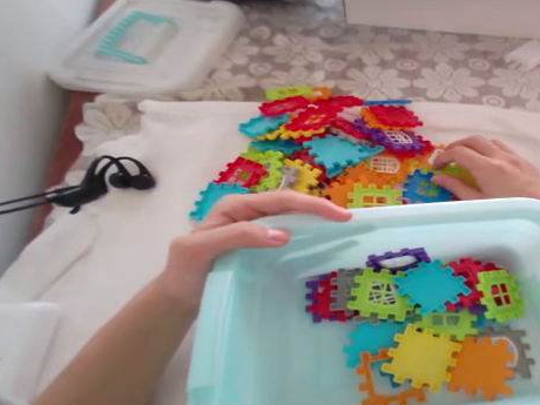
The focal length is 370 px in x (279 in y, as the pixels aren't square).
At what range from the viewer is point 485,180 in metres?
0.288

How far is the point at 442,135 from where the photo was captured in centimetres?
39.7

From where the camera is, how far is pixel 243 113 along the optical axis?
0.451m

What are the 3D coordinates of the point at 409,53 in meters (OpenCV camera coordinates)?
(0.189, -0.280, 0.495)

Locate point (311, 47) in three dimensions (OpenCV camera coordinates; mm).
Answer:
(59, -285, 534)

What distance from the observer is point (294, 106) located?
1.374 feet

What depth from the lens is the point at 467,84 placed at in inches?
17.62

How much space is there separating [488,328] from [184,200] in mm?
326

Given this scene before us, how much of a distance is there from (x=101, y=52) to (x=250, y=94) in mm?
209

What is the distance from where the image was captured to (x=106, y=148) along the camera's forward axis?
480mm

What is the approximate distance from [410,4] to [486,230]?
0.495 metres

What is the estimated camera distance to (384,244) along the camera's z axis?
286 mm

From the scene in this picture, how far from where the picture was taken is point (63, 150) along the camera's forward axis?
20.36 inches

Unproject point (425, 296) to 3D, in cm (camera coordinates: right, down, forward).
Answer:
(12.1, 10.2, 27.8)

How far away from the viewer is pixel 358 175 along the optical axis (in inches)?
14.40

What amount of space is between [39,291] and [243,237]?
0.852 feet
